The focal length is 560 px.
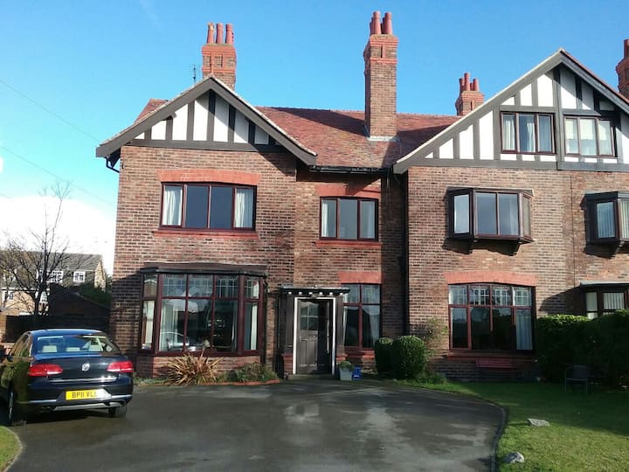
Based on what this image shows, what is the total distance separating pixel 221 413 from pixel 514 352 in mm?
9635

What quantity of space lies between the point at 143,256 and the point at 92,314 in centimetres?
910

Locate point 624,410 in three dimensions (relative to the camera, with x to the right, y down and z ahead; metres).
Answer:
(5.82, 3.28, 10.57)

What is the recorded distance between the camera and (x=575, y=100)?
17094mm

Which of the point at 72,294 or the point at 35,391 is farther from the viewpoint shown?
the point at 72,294

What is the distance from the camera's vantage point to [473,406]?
36.9 feet

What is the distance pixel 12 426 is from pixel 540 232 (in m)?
14.1

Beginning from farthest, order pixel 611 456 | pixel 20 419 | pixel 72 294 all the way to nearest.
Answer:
pixel 72 294 > pixel 20 419 > pixel 611 456

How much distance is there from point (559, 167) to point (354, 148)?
6246 mm

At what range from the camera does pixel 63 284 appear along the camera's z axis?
26328 millimetres

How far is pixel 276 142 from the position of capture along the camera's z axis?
16.2 metres

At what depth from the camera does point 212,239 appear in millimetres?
15852

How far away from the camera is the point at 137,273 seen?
15492 millimetres

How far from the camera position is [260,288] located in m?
15.4

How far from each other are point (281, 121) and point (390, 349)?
9152 millimetres

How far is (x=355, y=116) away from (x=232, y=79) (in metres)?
4.97

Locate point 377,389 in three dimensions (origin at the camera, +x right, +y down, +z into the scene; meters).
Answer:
(1.48, 3.59, 13.18)

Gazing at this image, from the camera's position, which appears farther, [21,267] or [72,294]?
[21,267]

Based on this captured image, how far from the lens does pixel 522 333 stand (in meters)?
16.3

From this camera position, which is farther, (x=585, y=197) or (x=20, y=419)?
(x=585, y=197)

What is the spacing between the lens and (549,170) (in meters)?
16.9

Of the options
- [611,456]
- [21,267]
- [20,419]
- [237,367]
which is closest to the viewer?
[611,456]

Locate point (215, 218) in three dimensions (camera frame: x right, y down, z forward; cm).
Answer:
(-284, -51, 1609)
